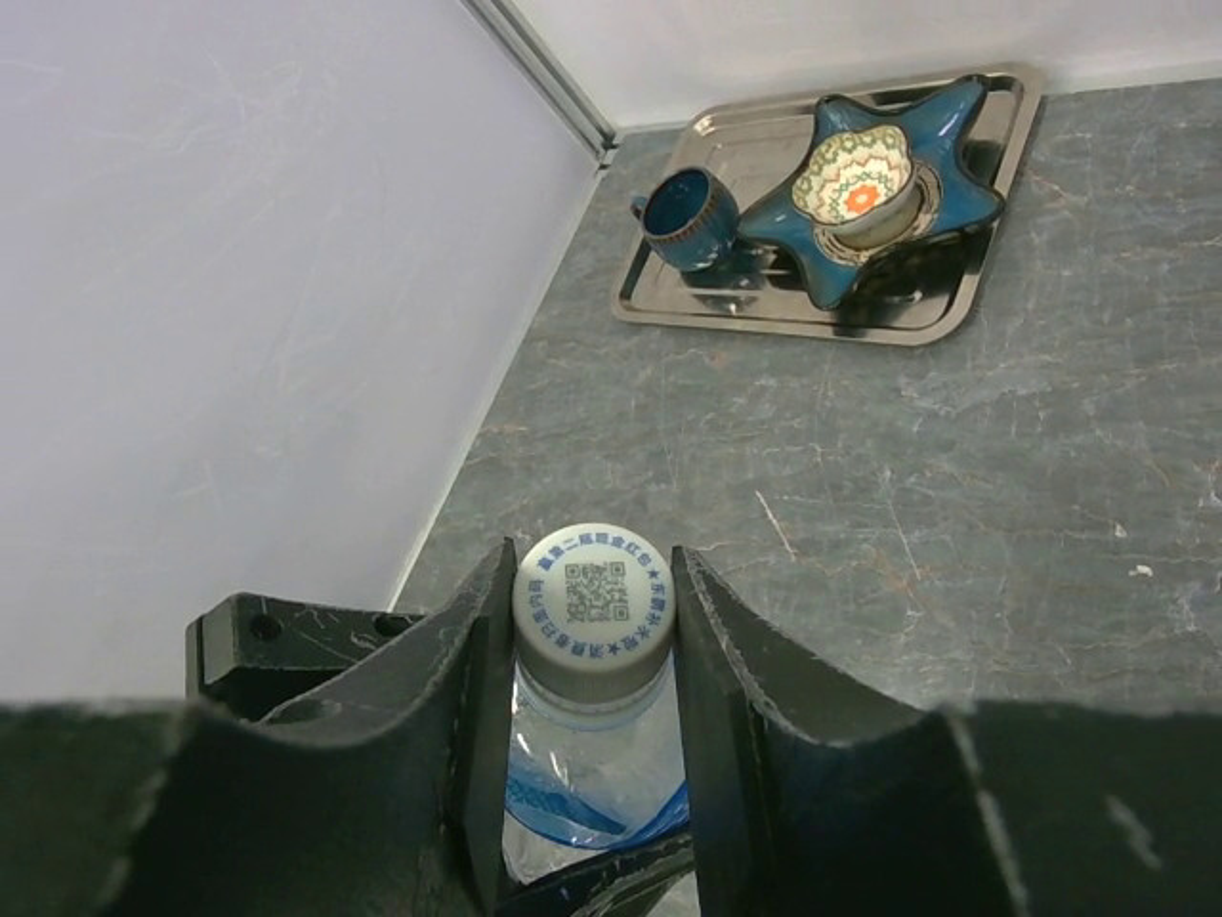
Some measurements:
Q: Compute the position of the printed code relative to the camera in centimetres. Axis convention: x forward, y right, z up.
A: (13.2, -0.2, -2.3)
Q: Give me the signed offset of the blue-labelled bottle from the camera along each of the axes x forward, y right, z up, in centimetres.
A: (14.9, -0.2, -6.5)
